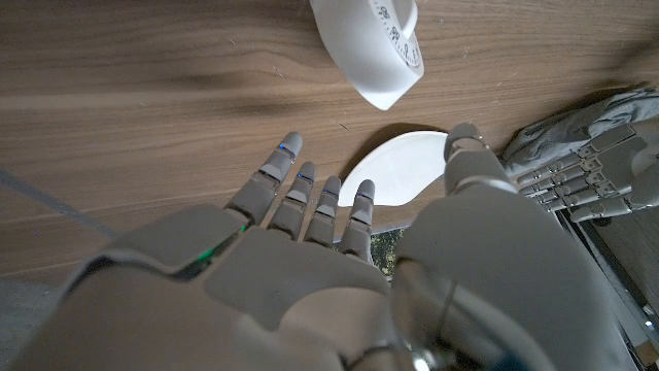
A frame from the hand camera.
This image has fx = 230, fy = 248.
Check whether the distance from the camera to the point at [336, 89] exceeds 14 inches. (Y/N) N.
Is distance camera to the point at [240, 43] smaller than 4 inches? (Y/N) N.
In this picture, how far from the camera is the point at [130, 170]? About 10.8 inches.
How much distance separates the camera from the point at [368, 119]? About 12.4 inches.
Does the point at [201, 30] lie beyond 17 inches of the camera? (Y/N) N.
